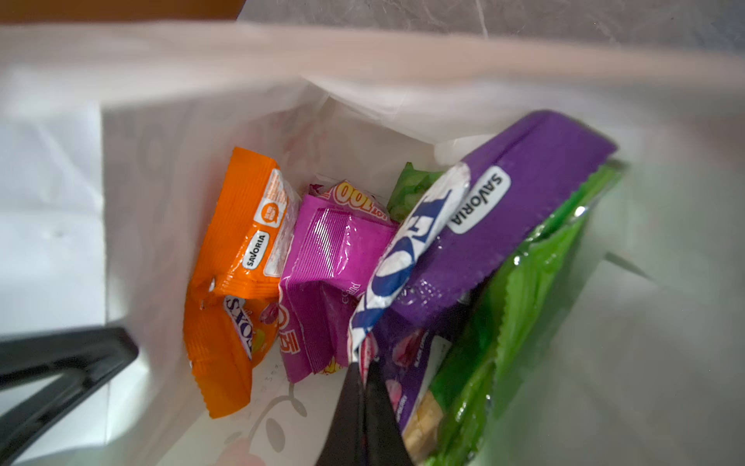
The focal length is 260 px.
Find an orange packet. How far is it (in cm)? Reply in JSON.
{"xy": [231, 311], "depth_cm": 14.9}
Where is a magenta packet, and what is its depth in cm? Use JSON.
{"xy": [345, 228], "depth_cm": 16.2}
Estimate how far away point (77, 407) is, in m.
0.086
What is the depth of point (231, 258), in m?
0.138
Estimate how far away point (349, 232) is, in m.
0.162
